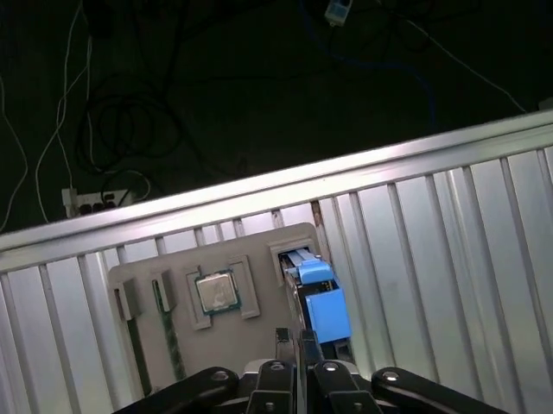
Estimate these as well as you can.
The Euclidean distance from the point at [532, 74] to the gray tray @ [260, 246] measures 1362 mm.
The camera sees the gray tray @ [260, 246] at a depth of 334 mm.
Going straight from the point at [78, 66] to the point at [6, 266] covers 1086 mm.
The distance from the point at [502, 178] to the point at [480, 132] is 53 mm.
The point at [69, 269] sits 337 mm from the camera.
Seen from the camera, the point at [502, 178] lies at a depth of 346 mm.
